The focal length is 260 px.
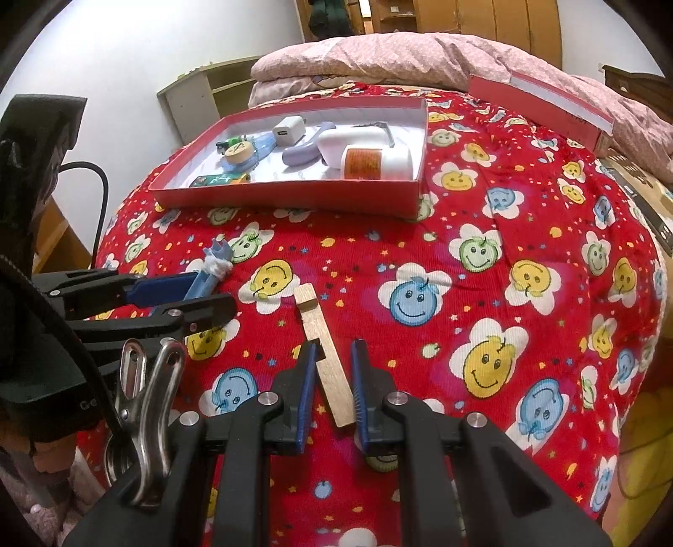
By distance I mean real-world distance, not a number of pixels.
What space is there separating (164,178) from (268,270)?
0.213 meters

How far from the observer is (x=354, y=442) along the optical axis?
101 mm

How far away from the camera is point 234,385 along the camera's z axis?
0.410 ft

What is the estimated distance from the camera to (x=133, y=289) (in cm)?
12.1

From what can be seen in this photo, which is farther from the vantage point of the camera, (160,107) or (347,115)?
(160,107)

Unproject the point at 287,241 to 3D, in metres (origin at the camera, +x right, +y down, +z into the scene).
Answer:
(-0.033, -0.028, 0.173)

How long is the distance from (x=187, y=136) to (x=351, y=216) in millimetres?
1656

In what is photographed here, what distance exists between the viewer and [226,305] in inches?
5.66

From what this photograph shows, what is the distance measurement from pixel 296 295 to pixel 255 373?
0.049m

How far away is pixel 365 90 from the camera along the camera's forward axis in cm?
45.0

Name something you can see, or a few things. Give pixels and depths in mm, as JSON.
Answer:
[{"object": "notched wooden stick", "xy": [329, 359], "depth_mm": 121}]

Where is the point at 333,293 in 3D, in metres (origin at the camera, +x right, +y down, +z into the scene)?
(-0.001, 0.005, 0.147)

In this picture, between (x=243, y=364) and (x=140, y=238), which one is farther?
(x=140, y=238)

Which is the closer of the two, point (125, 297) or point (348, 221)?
point (125, 297)

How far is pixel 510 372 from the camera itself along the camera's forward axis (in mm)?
96

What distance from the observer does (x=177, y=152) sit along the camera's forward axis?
375 mm

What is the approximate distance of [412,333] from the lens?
4.96 inches

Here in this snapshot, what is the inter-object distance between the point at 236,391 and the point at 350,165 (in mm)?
149
